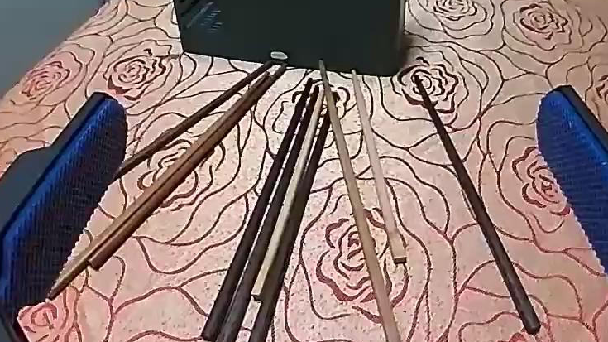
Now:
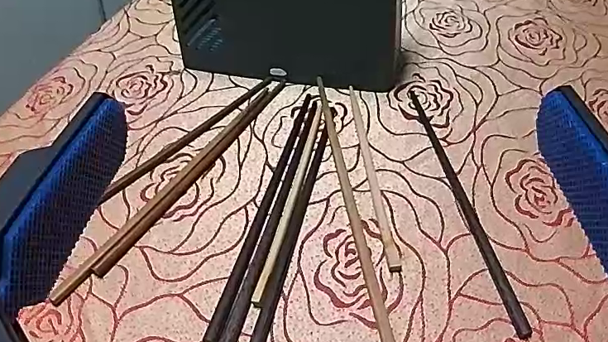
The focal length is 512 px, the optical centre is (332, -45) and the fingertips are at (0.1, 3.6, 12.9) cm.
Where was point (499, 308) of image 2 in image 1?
[506, 301]
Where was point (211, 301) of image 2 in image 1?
[210, 294]
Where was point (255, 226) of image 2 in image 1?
[255, 216]
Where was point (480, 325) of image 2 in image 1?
[487, 319]
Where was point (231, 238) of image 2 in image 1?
[230, 227]
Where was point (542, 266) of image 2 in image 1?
[550, 257]
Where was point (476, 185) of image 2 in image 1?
[482, 173]
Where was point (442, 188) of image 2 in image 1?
[447, 175]
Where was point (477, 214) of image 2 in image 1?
[484, 203]
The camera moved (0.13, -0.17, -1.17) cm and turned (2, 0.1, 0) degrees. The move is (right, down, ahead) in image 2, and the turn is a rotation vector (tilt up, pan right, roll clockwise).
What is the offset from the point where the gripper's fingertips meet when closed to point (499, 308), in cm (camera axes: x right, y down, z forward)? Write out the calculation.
Match in image 1: (506, 301)
Lens distortion: too large to triangulate
Depth ≈ 22.9 cm
Right of the camera ≈ 9.6 cm
Down from the camera ≈ 20.1 cm
Offset = (right, down, depth) - fingertips = (9.6, 20.1, 22.9) - (0.1, 3.6, 12.9) = (9.5, 16.5, 10.0) cm
Would closing now pinch that exact spot? no
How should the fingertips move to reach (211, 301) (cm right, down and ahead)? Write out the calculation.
Match in image 1: (210, 294)
Lens distortion: too large to triangulate
Depth ≈ 24.1 cm
Right of the camera ≈ -7.0 cm
Down from the camera ≈ 20.1 cm
Offset = (right, down, depth) - fingertips = (-7.0, 20.1, 24.1) - (0.1, 3.6, 12.9) = (-7.1, 16.5, 11.2) cm
Would closing now pinch that exact spot? no
